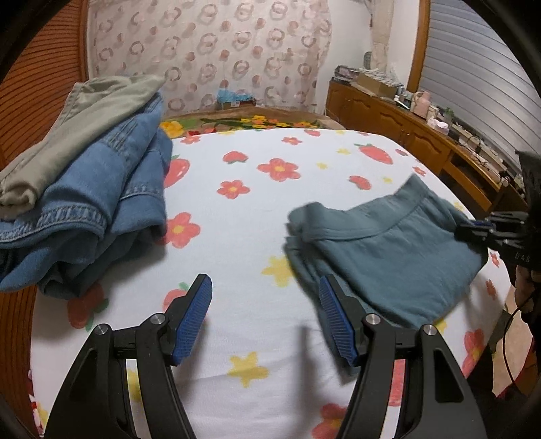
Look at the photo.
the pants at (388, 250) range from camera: 17.0cm.
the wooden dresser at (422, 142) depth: 105.1cm.
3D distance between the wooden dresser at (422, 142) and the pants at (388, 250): 143.8cm.
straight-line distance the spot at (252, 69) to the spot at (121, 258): 210.3cm.
